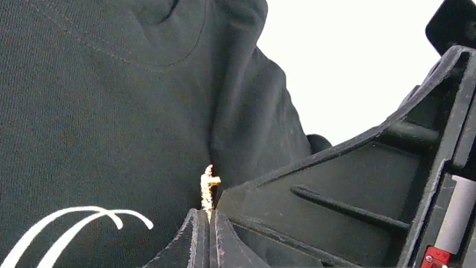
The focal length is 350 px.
how far ahead along the gripper direction is the brooch at (208, 184)
Use centimetres.
=> 2.6
Is the arm lined up on the brooch at (208, 184), give or take 2 cm? Write 1 for yes and 0 for no.
=> 1
